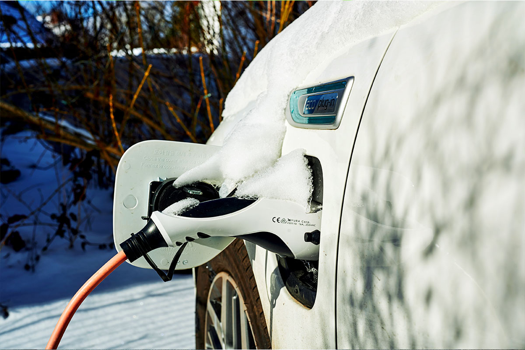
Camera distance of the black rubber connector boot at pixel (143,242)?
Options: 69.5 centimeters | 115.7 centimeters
69.5 centimeters
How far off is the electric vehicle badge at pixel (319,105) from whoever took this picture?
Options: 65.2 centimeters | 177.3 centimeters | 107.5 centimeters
65.2 centimeters
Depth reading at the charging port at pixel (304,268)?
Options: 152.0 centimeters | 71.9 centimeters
71.9 centimeters
